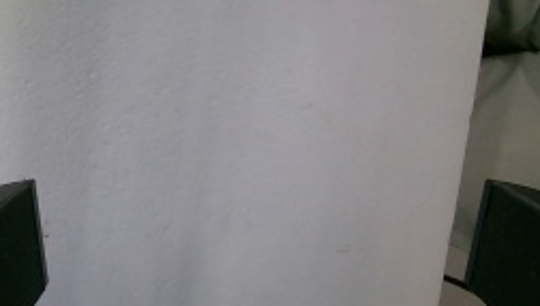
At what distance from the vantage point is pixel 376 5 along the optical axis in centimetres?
25.2

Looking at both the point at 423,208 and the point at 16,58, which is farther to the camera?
the point at 423,208

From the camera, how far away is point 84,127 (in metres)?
0.228

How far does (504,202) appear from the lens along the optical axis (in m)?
0.097

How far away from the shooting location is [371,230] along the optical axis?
261mm

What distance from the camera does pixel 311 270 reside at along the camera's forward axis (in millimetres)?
257

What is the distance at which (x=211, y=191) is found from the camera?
0.243 metres

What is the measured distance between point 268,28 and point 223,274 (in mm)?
131

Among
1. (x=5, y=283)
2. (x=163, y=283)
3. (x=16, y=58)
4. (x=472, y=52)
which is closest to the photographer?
(x=5, y=283)

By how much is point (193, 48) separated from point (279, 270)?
12.6 centimetres

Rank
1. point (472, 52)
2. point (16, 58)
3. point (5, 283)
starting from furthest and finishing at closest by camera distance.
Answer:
point (472, 52)
point (16, 58)
point (5, 283)

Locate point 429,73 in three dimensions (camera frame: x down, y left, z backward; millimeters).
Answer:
(-41, -83, -260)

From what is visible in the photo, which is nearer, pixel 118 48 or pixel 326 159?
pixel 118 48

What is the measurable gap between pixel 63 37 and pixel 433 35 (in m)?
0.189

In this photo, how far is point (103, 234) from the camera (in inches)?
9.21

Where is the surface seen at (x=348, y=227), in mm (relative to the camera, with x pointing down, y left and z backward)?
(41, -42, -259)

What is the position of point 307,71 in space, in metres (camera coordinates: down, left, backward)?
(-0.041, -0.018, -0.247)

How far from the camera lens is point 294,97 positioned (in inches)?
9.74

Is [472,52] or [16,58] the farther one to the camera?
[472,52]

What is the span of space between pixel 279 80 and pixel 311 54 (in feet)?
0.069

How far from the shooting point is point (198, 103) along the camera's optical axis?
238 millimetres

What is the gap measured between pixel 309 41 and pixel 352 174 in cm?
7.3

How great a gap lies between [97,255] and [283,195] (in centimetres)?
10.4
